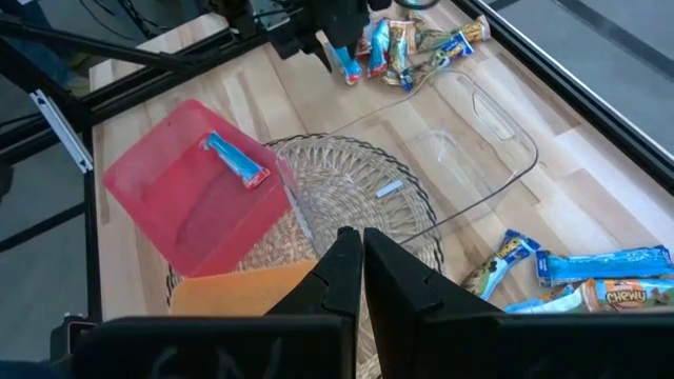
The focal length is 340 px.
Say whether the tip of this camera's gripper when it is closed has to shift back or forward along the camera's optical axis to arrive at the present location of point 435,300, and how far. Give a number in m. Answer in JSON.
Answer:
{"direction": "back", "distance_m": 0.046}

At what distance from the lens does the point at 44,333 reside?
1393 millimetres

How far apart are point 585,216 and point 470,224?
132 mm

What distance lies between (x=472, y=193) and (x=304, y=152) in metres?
0.248

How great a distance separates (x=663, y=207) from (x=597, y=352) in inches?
19.78

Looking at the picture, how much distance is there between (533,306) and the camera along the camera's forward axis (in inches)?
14.10

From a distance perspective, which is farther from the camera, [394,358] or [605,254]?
[605,254]

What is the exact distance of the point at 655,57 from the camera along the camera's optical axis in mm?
1454

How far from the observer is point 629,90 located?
1403 mm

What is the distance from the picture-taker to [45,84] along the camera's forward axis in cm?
57.9

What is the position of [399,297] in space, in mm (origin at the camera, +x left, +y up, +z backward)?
(-13, -22, -69)

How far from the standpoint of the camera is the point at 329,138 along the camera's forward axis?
1.749ft

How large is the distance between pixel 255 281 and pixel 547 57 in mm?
526

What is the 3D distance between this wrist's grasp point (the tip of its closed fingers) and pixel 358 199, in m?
0.366

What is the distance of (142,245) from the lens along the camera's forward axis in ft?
1.689

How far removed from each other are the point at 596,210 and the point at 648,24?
175.9 cm

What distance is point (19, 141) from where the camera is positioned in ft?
2.208

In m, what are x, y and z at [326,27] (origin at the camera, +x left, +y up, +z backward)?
(0.010, 0.213, -0.457)

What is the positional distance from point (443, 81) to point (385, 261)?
0.526 m

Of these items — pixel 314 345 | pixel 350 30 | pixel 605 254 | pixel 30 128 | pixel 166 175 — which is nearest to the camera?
pixel 314 345

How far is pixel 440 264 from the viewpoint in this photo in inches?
16.30

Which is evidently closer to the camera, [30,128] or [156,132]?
[156,132]

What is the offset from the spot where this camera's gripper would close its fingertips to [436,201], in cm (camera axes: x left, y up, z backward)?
(-12.5, 0.0, -34.5)

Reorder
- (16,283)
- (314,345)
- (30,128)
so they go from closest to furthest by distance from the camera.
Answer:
(314,345) < (30,128) < (16,283)

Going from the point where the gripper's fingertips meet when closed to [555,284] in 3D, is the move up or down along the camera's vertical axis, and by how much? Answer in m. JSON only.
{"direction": "down", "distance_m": 0.088}

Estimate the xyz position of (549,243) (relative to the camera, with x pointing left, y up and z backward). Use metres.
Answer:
(-0.253, -0.067, -0.402)

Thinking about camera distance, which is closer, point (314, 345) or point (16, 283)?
point (314, 345)
